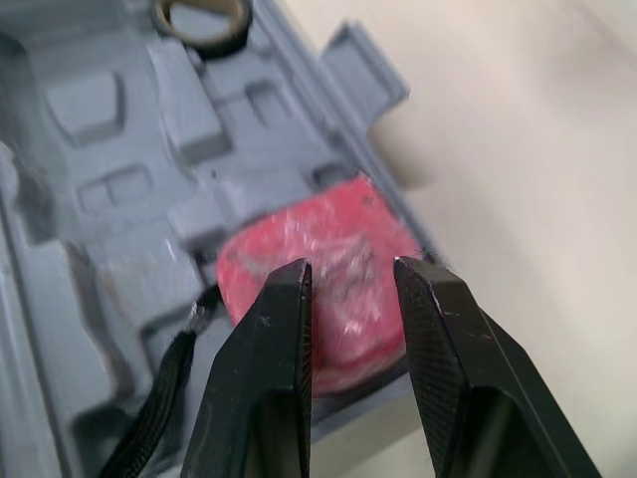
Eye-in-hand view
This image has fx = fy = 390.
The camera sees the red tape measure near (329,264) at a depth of 113 millimetres.
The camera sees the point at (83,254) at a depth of 124 millimetres.
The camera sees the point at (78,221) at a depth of 133 millimetres.
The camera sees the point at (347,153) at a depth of 148 millimetres.
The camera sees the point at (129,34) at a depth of 173 millimetres.
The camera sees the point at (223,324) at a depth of 126 millimetres.
